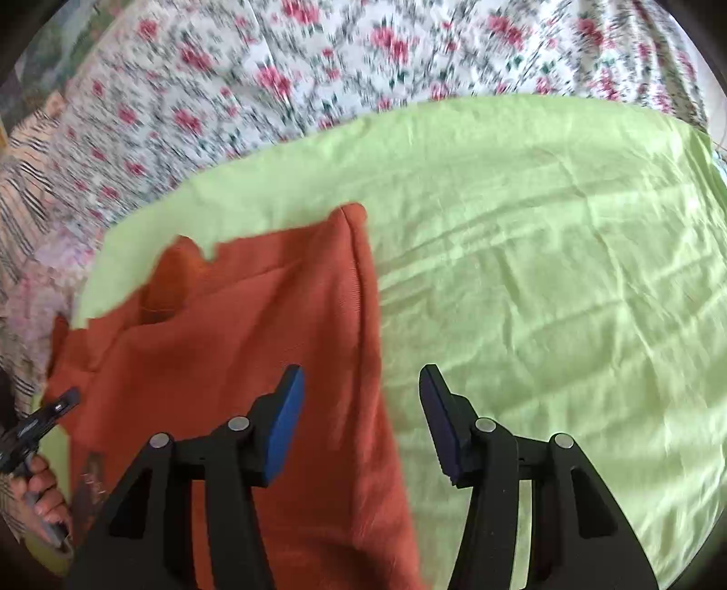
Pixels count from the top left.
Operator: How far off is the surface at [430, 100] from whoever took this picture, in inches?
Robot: Close to 10.0 inches.
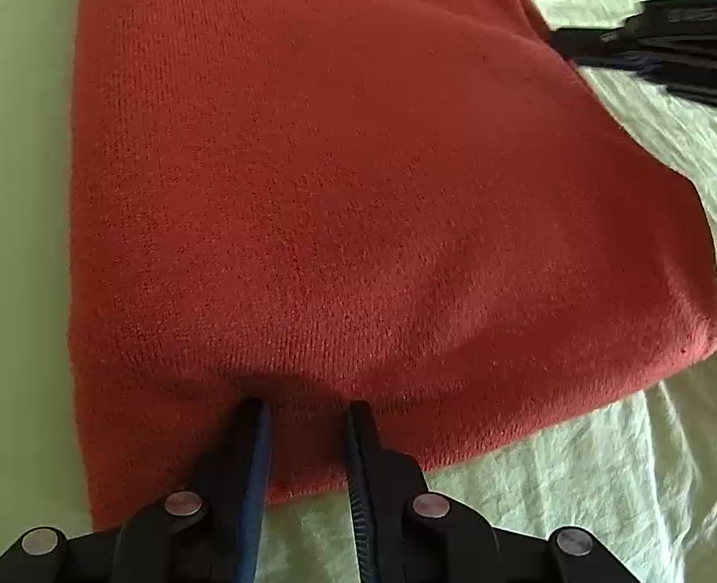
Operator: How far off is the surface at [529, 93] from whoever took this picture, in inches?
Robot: Close to 7.0 inches.
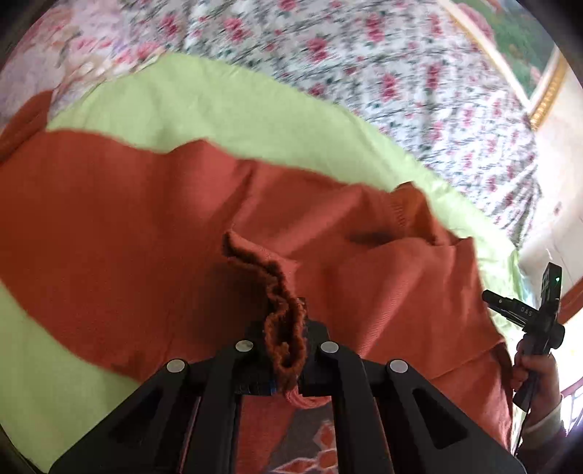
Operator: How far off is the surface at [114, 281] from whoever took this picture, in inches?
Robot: Close to 3.9 inches.
